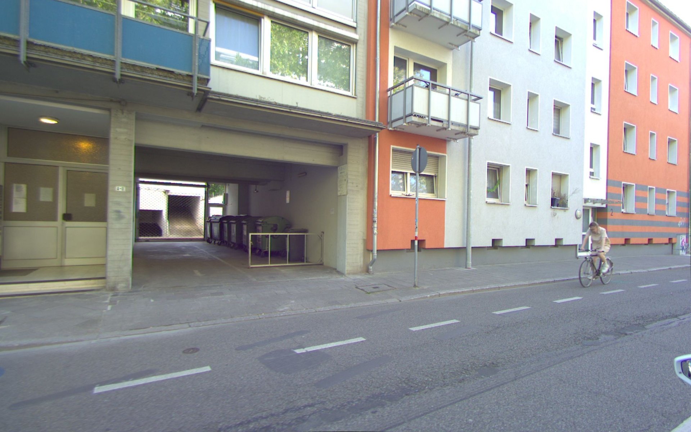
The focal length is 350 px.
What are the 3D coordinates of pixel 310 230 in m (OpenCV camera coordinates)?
(-1.25, 0.37, 11.66)

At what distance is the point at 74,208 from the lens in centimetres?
846

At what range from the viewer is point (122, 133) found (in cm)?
684

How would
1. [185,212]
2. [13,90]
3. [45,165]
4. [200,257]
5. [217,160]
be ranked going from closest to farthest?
[13,90] → [45,165] → [200,257] → [217,160] → [185,212]

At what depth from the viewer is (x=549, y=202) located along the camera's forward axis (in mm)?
13924

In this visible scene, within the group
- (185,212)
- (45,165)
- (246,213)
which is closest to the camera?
(45,165)

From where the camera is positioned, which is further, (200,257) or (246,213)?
(246,213)

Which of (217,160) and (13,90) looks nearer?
(13,90)

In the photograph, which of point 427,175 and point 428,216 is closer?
point 428,216

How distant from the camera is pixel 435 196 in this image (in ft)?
35.1

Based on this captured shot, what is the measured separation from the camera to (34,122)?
7.90 meters

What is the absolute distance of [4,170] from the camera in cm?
786

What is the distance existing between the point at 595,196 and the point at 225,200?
18797 millimetres

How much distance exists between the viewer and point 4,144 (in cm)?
782

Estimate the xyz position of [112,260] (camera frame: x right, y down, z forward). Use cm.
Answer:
(-449, 77, 676)

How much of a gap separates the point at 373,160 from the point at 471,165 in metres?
4.02

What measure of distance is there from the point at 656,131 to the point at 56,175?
2568cm

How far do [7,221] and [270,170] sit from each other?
7.58 m

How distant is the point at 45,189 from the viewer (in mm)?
8210

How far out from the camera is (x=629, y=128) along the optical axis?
1742 cm

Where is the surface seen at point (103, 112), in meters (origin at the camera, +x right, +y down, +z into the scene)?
(-4.76, -1.99, 6.90)

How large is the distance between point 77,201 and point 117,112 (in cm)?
309

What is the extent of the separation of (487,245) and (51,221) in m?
12.6
